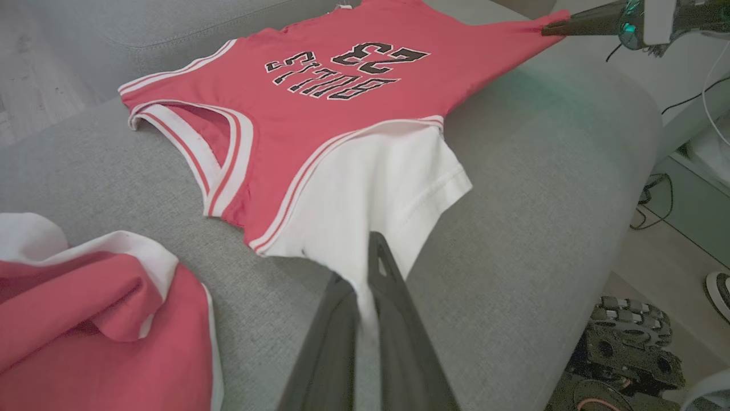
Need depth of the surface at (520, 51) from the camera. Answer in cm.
30.4 centimeters.
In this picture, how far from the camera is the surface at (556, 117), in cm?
34.0 centimeters.
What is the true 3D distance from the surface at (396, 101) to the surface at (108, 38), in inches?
18.6 inches.
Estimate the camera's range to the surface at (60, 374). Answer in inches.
5.0 inches.
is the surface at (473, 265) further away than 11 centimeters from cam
Yes.
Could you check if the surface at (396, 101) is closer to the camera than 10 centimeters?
No.
